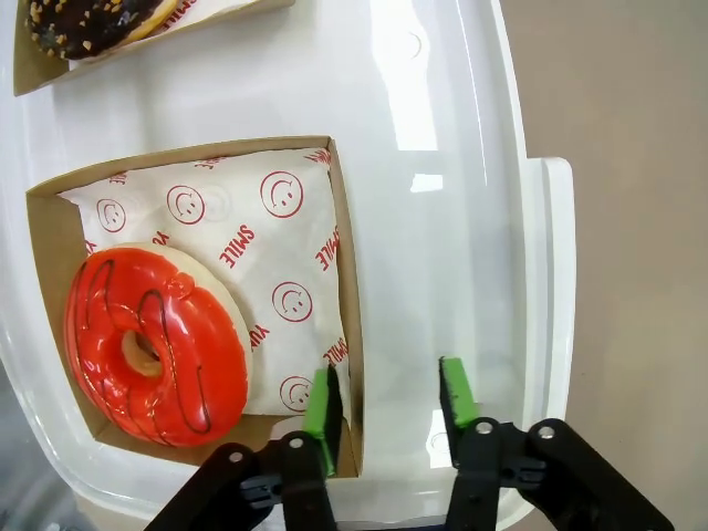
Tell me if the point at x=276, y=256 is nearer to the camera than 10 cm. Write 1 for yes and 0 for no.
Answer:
0
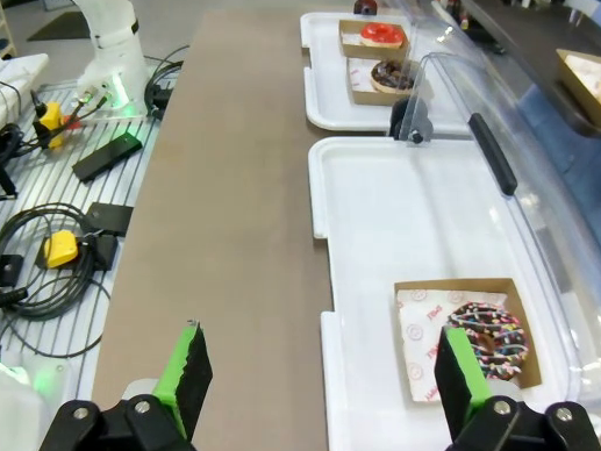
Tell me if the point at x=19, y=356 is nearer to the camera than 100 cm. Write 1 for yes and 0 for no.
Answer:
1
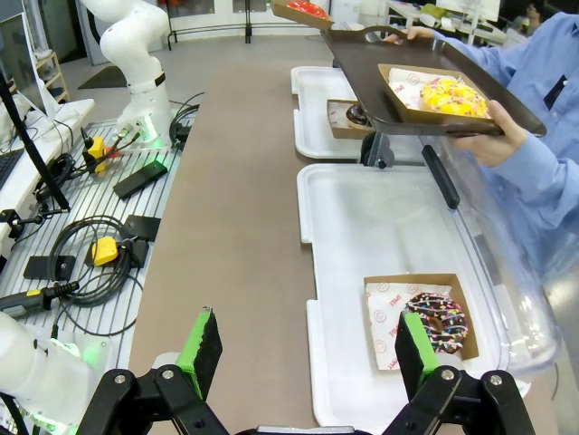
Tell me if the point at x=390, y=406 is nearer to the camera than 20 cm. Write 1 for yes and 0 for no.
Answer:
0
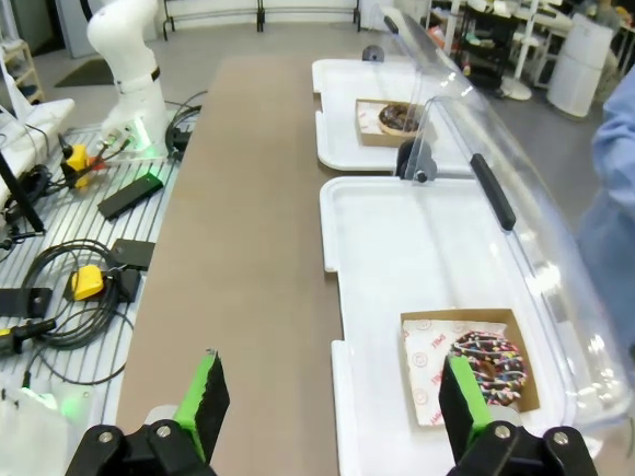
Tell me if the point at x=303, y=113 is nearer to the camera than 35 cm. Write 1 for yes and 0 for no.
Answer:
0
